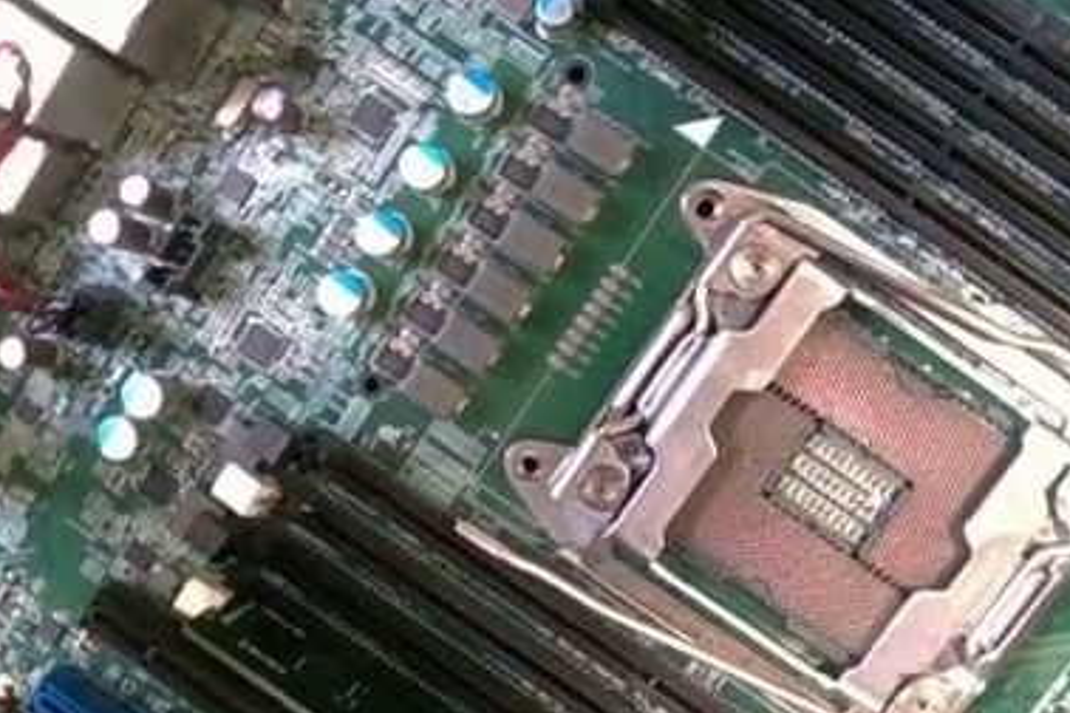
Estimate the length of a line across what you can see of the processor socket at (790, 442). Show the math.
Actual span ~ 8.3 cm
Opposite edges: (645, 347), (1043, 608)
Span in pixels = sqrt((1043 - 645)**2 + (608 - 347)**2) = 476 px
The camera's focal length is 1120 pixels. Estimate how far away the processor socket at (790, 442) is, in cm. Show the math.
Distance from the camera = focal length * actual span / span in pixels = 1120 * 8.3 / 476 = 19.5 cm
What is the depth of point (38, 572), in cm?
21.5
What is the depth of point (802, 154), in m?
0.191
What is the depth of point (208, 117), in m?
0.202
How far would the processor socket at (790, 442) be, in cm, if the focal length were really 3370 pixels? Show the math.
Distance from the camera = focal length * actual span / span in pixels = 3370 * 8.3 / 476 = 58.8 cm
